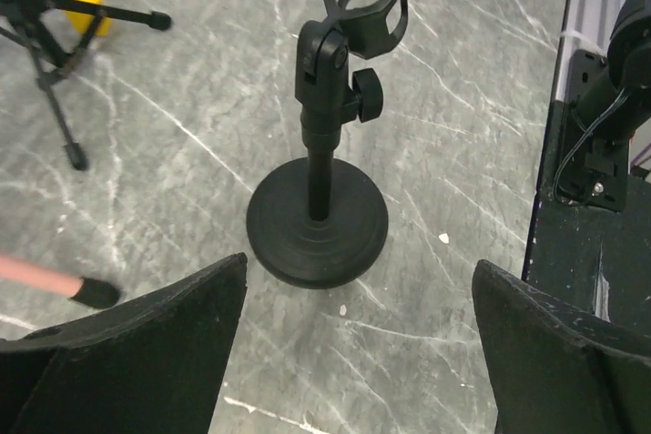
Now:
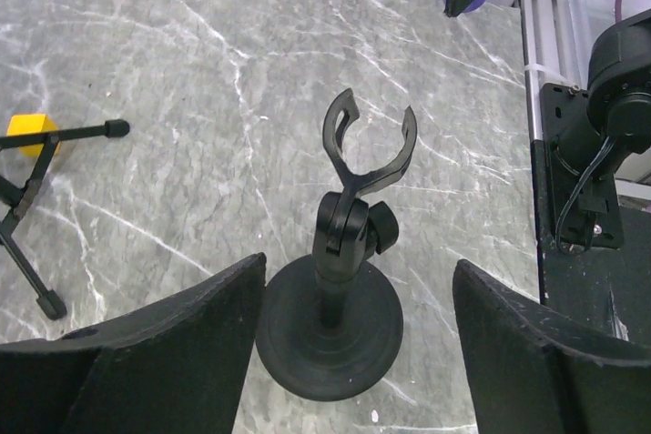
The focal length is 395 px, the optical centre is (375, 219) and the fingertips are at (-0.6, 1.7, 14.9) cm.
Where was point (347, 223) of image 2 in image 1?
[322, 46]
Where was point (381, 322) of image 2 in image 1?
[365, 225]
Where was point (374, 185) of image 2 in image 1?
[357, 24]
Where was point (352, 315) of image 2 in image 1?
[339, 213]
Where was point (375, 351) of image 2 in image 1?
[354, 249]
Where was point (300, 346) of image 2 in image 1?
[285, 230]
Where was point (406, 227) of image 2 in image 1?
[409, 154]
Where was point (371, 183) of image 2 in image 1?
[352, 18]
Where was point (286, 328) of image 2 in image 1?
[275, 213]
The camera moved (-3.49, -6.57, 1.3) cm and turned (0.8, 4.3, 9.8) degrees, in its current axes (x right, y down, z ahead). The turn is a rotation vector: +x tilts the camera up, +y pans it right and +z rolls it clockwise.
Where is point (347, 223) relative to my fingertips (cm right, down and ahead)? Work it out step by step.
Same point in image 1: (322, 46)
Lens distortion: small
With the camera's turn undone = (322, 46) rotated by (-0.8, -4.3, -9.8) degrees = (263, 64)
Shift in y = 64 − 223 = -159 px
Pixels from centre = 64 − 219 = -155 px
Depth = (focal length × move down − pixels from centre × move ahead) ÷ shift = (395 × (-6.57) − (-155) × 1.3) ÷ (-159) = (-2595.15 − (-201.5)) ÷ (-159) = -2393.65 ÷ (-159) = 15.1 cm
Right of the camera = (x − centre x) × depth ÷ focal length = (347 − 375) × 15.1 ÷ 395 = -1.1 cm
Down from the camera = (y − centre y) × depth ÷ focal length = (223 − 219) × 15.1 ÷ 395 = 0.2 cm
Offset = (right, down, depth) − fingertips = (-1.1, 0.2, 15.1) − (-0.6, 1.7, 14.9) = (-0.5, -1.5, 0.2) cm
If I closed now, would that point be between the fingertips? maybe
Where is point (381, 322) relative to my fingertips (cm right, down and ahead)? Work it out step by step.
Same point in image 1: (365, 225)
Lens distortion: small
With the camera's turn undone = (365, 225) rotated by (-0.8, -4.3, -9.8) degrees = (337, 235)
Shift in y = 235 − 322 = -87 px
Pixels from centre = 235 − 219 = 16 px
Depth = (focal length × move down − pixels from centre × move ahead) ÷ shift = (395 × (-6.57) − 16 × 1.3) ÷ (-87) = (-2595.15 − 20.8) ÷ (-87) = -2615.95 ÷ (-87) = 30.1 cm
Right of the camera = (x − centre x) × depth ÷ focal length = (381 − 375) × 30.1 ÷ 395 = 0.5 cm
Down from the camera = (y − centre y) × depth ÷ focal length = (322 − 219) × 30.1 ÷ 395 = 7.8 cm
Offset = (right, down, depth) − fingertips = (0.5, 7.8, 30.1) − (-0.6, 1.7, 14.9) = (1.1, 6.1, 15.2) cm
If I closed now, would that point be between the fingertips? no
